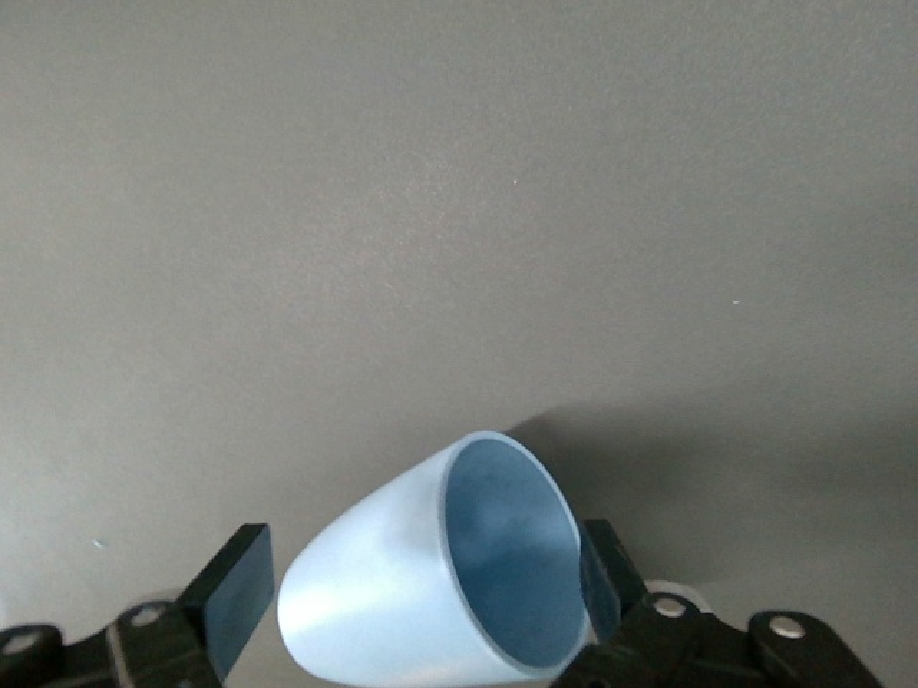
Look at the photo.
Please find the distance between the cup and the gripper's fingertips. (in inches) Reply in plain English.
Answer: The cup is located 0.6in from the end effector's fingertips.
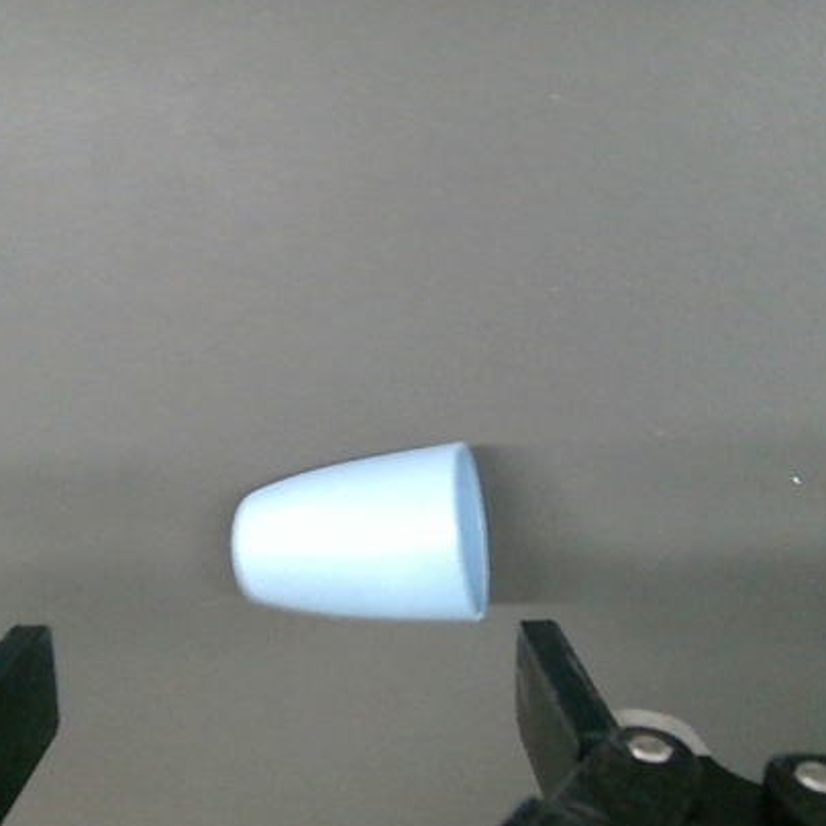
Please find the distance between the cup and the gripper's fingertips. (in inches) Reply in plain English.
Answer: The cup is located 6.7in from the end effector's fingertips.
